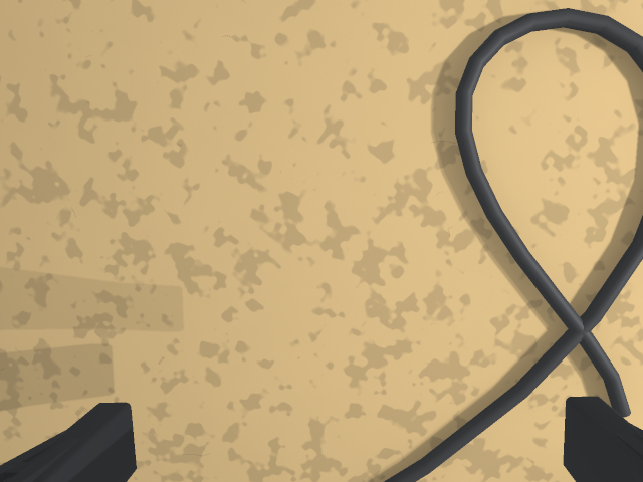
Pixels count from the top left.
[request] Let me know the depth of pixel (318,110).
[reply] I'd say 0.160 metres.
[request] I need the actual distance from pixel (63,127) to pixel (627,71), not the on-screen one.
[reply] roughly 0.213 metres
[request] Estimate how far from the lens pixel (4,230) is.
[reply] Looks like 0.179 metres.
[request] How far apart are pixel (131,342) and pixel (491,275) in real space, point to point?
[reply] It's about 0.150 metres.
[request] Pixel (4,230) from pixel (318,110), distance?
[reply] 0.135 metres or so.
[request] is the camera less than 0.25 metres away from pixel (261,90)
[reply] yes
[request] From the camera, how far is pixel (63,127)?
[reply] Somewhere near 0.170 metres.
